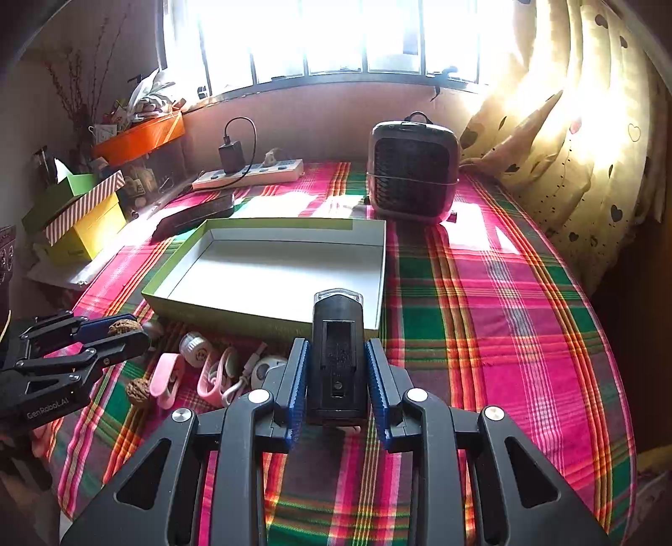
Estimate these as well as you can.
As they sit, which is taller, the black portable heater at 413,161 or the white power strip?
The black portable heater
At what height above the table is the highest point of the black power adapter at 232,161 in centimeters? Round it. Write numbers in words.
Ten centimetres
